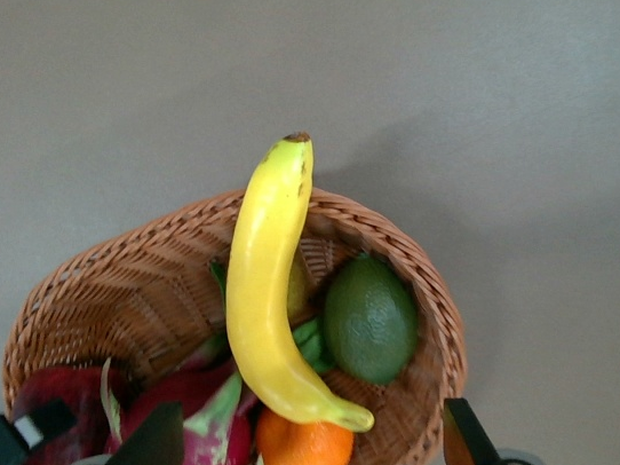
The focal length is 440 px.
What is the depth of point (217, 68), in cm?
33.8
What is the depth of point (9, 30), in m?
0.348
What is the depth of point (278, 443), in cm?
30.8
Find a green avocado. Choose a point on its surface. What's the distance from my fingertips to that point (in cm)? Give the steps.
Where the fingertips would meet: at (313, 407), depth ≈ 16.4 cm
Green avocado: at (370, 318), depth ≈ 28.4 cm
Forward = object depth - fingertip depth = 28.4 - 16.4 = 12.0 cm
Right of the fingertips ≈ 2.8 cm
Down from the fingertips ≈ -1.3 cm
Straight-line distance = sqrt(forward^2 + right^2 + down^2) = sqrt(12.0^2 + 2.8^2 + (-1.3)^2) = 12.4 cm
